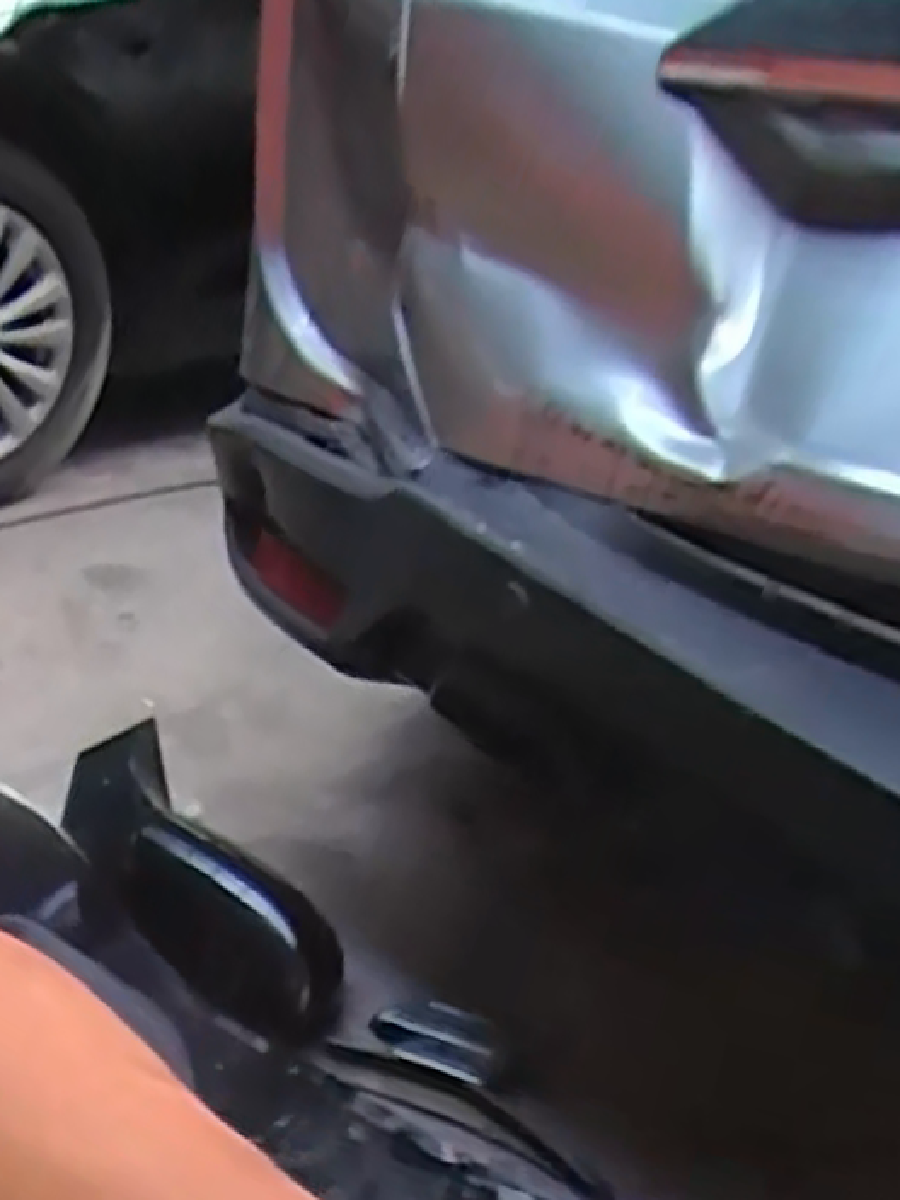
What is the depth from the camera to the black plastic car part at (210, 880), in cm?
109.9
